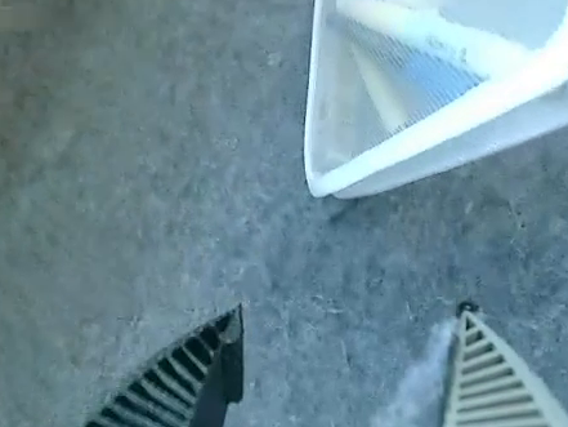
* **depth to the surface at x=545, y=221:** 30.9cm.
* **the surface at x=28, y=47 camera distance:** 43.8cm.
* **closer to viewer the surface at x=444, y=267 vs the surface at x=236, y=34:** The surface at x=444, y=267.
